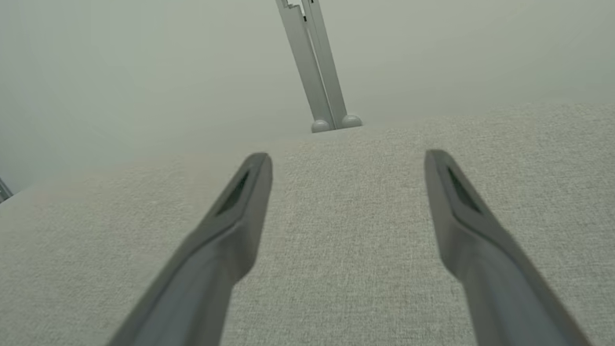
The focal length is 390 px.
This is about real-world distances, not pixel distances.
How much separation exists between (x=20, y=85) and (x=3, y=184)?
1.320 ft

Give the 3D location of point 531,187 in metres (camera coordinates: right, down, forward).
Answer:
(0.164, 0.011, 0.276)

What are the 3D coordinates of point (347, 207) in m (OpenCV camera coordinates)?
(0.033, 0.028, 0.317)

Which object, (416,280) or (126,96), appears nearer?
(416,280)

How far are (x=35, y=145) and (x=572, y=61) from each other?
48.95 inches

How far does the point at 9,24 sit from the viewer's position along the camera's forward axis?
836 millimetres

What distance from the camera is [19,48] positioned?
2.842 feet

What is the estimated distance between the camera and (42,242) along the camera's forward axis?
1.389 ft

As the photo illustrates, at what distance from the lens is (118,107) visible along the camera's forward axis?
898mm

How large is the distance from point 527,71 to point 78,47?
2.940 feet

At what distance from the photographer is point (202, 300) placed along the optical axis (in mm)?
73

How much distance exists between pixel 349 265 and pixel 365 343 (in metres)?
0.06

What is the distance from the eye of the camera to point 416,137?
1.262 ft

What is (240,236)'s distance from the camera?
87 mm

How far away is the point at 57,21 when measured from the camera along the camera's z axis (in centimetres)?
80.1

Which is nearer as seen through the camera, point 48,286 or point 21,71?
point 48,286

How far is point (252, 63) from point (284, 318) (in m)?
0.60

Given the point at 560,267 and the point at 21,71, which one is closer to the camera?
the point at 560,267

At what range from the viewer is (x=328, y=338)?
231 millimetres

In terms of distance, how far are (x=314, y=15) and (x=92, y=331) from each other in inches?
22.31

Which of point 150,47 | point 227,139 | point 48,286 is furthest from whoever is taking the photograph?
point 227,139

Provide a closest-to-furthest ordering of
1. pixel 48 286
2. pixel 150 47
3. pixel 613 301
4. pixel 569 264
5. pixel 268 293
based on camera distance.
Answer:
pixel 613 301, pixel 569 264, pixel 268 293, pixel 48 286, pixel 150 47

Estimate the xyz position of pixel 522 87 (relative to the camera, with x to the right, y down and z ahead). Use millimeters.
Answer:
(382, -150, 652)
